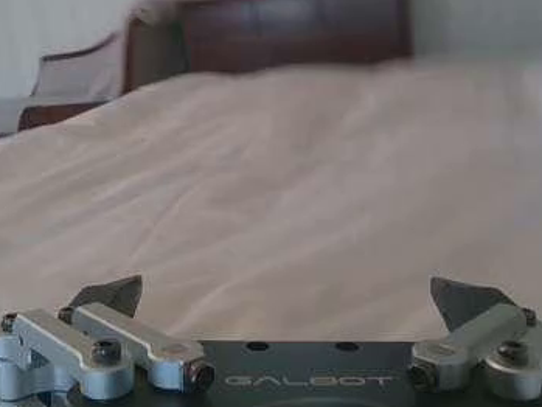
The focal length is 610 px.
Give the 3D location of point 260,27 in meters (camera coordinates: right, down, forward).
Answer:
(-0.055, -0.894, 3.020)

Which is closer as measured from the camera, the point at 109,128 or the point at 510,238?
the point at 510,238

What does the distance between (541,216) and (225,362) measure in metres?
0.419

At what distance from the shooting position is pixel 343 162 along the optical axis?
66.8cm

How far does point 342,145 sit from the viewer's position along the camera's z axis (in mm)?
754

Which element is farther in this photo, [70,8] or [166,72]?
[70,8]

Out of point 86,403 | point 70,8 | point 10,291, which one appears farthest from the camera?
point 70,8

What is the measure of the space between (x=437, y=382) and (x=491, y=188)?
0.458 metres

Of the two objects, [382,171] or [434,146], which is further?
[434,146]

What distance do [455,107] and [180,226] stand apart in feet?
1.675

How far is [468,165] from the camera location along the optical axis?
0.604 metres

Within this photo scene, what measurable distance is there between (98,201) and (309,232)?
0.819 ft

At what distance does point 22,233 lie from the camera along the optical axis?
0.567 m

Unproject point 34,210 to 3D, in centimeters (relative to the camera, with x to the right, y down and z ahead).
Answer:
(-24.5, 0.7, 63.0)

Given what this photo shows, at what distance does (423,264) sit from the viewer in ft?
1.418

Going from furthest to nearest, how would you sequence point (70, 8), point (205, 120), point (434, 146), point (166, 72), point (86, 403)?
1. point (70, 8)
2. point (166, 72)
3. point (205, 120)
4. point (434, 146)
5. point (86, 403)

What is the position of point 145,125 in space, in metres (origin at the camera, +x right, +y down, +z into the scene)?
(-0.234, -0.147, 1.121)

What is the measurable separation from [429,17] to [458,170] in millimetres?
2938

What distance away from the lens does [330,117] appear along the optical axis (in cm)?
91.3

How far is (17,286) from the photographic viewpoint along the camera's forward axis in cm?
45.7

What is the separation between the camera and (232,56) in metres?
3.108

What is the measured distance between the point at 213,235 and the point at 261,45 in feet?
8.772

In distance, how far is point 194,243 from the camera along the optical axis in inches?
19.71
